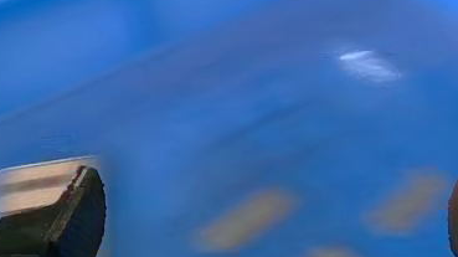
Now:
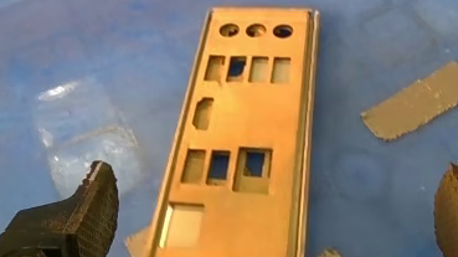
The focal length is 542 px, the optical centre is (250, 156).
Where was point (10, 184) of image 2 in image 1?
out of view
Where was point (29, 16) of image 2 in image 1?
out of view
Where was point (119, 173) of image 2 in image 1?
out of view
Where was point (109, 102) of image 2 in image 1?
hidden
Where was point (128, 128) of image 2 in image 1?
out of view
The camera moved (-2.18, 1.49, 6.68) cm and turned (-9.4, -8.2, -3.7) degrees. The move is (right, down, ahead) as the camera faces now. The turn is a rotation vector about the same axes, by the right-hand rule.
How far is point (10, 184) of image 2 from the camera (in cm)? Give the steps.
Same point in image 1: out of view, so can't triangulate
Depth by eye ≈ 19.6 cm
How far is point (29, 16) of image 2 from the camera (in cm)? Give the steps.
Same point in image 1: out of view, so can't triangulate
Depth by eye ≈ 25.1 cm
